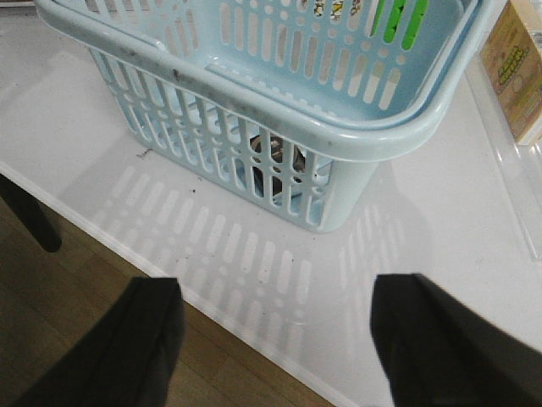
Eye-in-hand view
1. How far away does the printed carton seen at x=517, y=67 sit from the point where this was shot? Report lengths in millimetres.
That's 470 mm.
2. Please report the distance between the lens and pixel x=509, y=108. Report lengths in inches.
Estimated at 19.1 in.
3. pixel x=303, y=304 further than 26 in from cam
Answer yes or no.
No.
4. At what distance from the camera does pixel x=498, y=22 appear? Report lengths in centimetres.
That's 51.0 cm.
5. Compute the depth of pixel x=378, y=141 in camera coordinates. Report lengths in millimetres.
237 mm or so.
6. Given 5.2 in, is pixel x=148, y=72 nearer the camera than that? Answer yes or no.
No.
